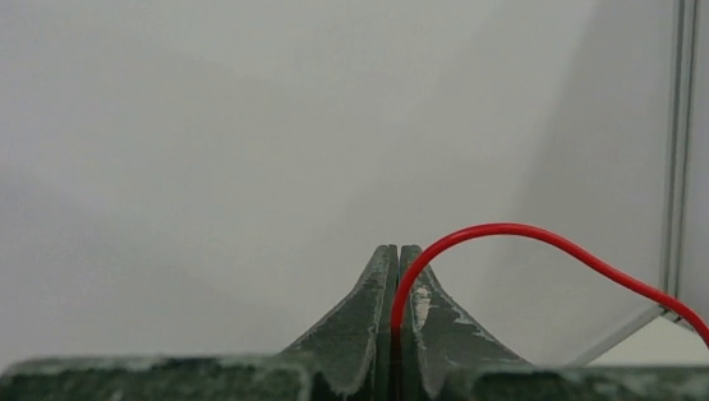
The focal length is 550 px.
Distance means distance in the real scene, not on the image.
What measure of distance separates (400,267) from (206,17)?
484 millimetres

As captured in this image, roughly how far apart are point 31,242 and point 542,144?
2.109ft

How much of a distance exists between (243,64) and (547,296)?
620mm

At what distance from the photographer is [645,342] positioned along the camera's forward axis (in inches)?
38.16

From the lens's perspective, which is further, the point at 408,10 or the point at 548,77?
the point at 548,77

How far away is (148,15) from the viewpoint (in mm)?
522

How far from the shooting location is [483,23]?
691mm

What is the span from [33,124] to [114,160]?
7.1cm

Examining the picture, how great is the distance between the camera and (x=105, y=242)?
1.843 feet

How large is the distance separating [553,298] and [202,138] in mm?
633

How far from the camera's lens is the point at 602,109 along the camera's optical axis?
2.744ft

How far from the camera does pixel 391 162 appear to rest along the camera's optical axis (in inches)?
27.01

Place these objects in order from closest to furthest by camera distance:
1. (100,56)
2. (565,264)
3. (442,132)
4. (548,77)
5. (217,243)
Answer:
1. (100,56)
2. (217,243)
3. (442,132)
4. (548,77)
5. (565,264)

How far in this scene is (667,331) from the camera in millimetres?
983

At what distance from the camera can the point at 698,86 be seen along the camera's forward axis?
34.48 inches

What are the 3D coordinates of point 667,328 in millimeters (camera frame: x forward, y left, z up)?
(988, -587, -242)

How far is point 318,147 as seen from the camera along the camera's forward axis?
0.635 m

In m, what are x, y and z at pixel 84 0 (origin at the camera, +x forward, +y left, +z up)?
(0.497, 0.234, 0.175)

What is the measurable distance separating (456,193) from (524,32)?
0.237 meters

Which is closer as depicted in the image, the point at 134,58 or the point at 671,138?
the point at 134,58

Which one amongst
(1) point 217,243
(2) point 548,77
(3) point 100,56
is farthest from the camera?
(2) point 548,77

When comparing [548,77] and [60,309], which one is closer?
[60,309]

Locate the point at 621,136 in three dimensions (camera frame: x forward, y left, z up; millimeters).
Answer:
(874, -443, 107)
